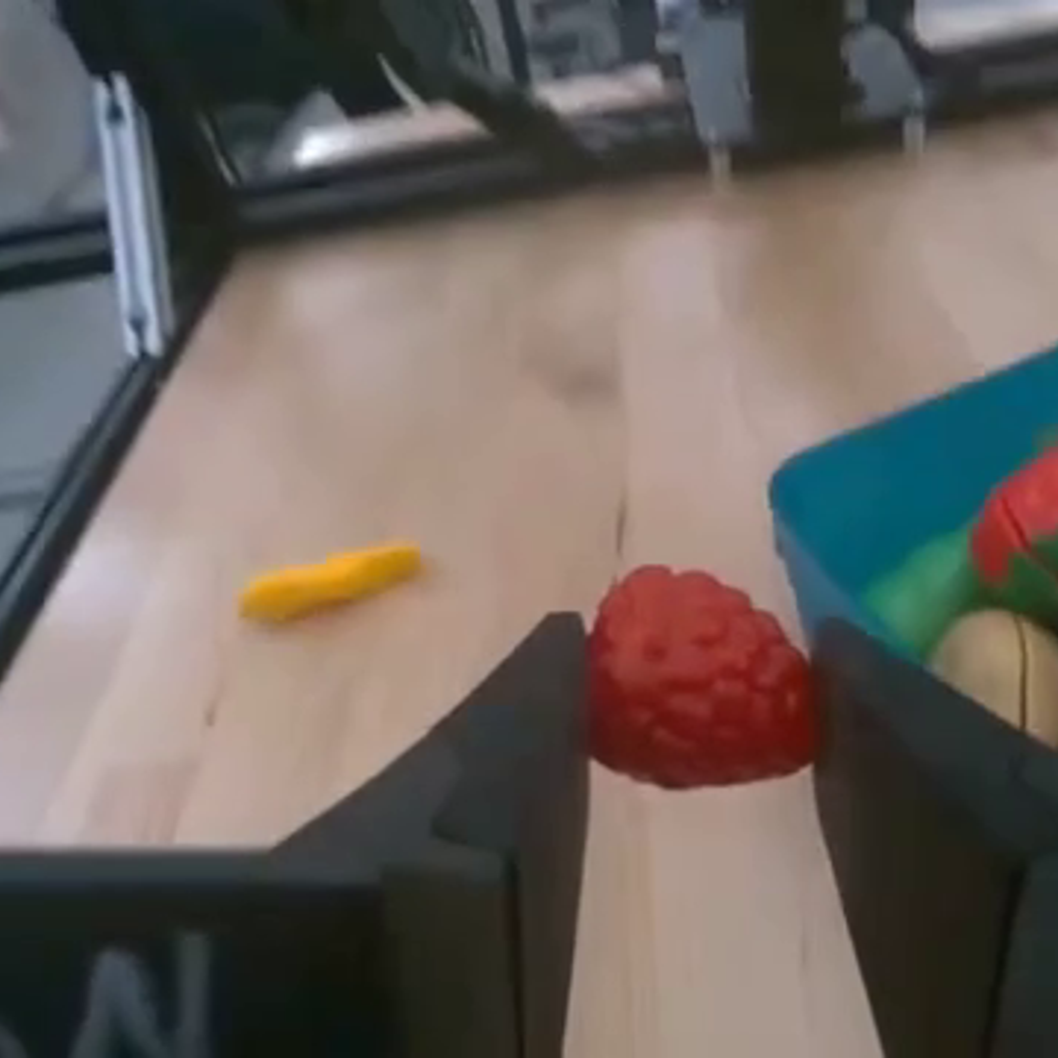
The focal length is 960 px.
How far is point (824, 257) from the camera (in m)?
0.47
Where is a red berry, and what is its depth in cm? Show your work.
Position in the image: (700, 677)
Edges: (702, 571), (702, 786)
Size in pixels = 786 − 571 = 215 px
Real size ≈ 2.4 cm
Depth = focal length × real size / size in pixels = 960 × 2.4 / 215 = 10.7 cm
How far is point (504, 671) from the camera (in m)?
0.09
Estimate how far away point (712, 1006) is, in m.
0.23
